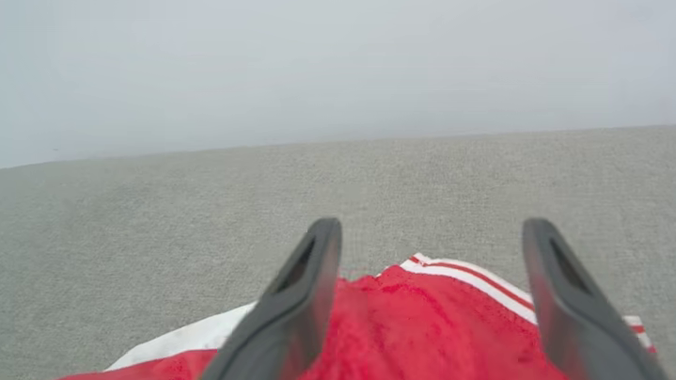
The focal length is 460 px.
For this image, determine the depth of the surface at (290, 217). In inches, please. The estimated depth of the surface at (290, 217) from the camera is 14.9 inches.
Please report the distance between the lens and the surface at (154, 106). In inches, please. The range from the camera to the surface at (154, 106) is 29.8 inches.
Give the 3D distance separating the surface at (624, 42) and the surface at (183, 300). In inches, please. The real-world distance between the surface at (624, 42) and the surface at (183, 300) is approximately 21.2 inches.
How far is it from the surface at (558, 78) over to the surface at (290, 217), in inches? In the real scene, the surface at (558, 78) and the surface at (290, 217) are separated by 15.5 inches, point to point.
